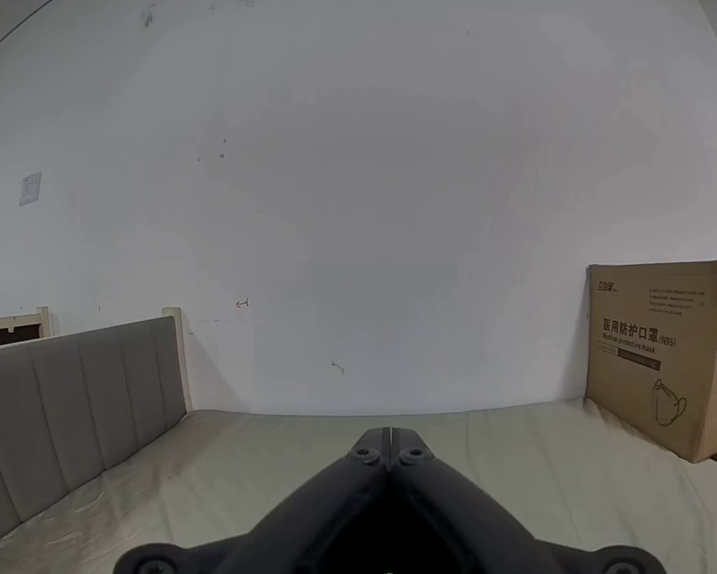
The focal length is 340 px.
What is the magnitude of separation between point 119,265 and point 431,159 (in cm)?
129.3

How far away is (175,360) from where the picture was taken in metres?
1.109

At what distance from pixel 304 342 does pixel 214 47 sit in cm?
128.9

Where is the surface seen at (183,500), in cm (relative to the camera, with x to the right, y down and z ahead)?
(-39.1, 46.2, 59.5)

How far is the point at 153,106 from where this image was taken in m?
1.178

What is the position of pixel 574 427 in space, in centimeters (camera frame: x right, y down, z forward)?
(63.9, 42.7, 83.2)

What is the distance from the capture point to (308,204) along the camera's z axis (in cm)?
114.2

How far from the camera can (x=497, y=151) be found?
1.080m

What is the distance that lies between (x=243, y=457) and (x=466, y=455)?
1.930 ft

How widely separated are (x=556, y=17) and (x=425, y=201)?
1109 mm

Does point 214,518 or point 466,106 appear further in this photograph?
point 466,106

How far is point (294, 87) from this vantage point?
3.726 ft

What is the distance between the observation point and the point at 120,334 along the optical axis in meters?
0.840

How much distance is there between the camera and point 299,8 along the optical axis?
1127 mm

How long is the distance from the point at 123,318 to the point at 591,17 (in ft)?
8.091

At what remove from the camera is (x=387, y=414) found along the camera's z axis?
1.137 metres

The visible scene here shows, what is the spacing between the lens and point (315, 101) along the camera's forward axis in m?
1.130

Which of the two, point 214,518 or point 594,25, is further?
point 594,25

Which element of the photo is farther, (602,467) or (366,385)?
(366,385)

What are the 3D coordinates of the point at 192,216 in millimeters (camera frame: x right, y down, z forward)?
(-626, -258, 1176)

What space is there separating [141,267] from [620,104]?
2.075 metres
